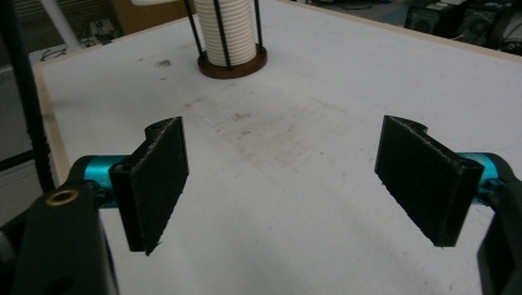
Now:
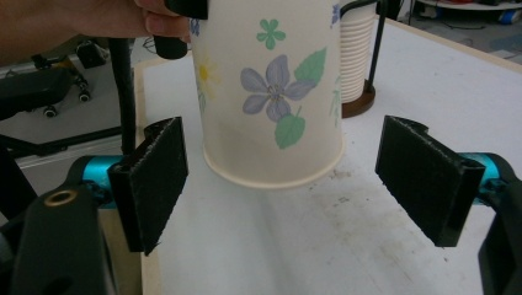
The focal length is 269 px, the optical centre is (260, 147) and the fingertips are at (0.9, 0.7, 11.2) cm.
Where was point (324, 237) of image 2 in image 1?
[231, 161]
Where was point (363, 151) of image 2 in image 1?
[261, 97]
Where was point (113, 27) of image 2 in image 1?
out of view
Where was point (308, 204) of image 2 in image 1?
[217, 142]
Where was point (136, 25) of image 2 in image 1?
out of view
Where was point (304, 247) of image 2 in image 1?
[216, 171]
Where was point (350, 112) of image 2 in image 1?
[245, 71]
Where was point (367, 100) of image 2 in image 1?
[260, 59]
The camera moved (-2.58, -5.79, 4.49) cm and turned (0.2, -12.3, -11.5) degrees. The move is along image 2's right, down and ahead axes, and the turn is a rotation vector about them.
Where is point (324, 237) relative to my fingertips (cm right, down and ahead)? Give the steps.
In image 1: (231, 161)
Lens distortion: small
With the camera's turn undone = (231, 161) rotated by (-0.2, 12.3, 11.5) degrees = (286, 162)
Disparity in y = 162 - 237 = -75 px
Pixels from centre = 162 - 147 = 15 px
Depth = (focal length × move down - pixels from centre × move ahead) / disparity = (269 × (-5.79) - 15 × 4.49) / (-75) = (-1557.51 - 67.35) / (-75) = -1624.86 / (-75) = 21.7 cm
Right of the camera = (x - centre x) × depth / focal length = (324 - 260) × 21.7 / 269 = 5.2 cm
Down from the camera = (y - centre y) × depth / focal length = (237 - 147) × 21.7 / 269 = 7.3 cm
From the fingertips = (right, down, depth) - fingertips = (5.2, 7.3, 21.7) - (0.9, 0.7, 11.2) = (4.3, 6.6, 10.5) cm
If I closed now, would that point be between the fingertips? no
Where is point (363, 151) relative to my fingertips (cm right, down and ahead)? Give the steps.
In image 1: (261, 97)
Lens distortion: small
With the camera's turn undone = (261, 97) rotated by (-0.2, 12.3, 11.5) degrees = (330, 104)
Disparity in y = 104 - 151 = -47 px
Pixels from centre = 104 - 147 = -43 px
Depth = (focal length × move down - pixels from centre × move ahead) / disparity = (269 × (-5.79) - (-43) × 4.49) / (-47) = (-1557.51 - (-193.07)) / (-47) = -1364.44 / (-47) = 29.0 cm
Right of the camera = (x - centre x) × depth / focal length = (363 - 260) × 29.0 / 269 = 11.1 cm
Down from the camera = (y - centre y) × depth / focal length = (151 - 147) × 29.0 / 269 = 0.4 cm
From the fingertips = (right, down, depth) - fingertips = (11.1, 0.4, 29.0) - (0.9, 0.7, 11.2) = (10.2, -0.3, 17.8) cm
If I closed now, would that point be between the fingertips? no
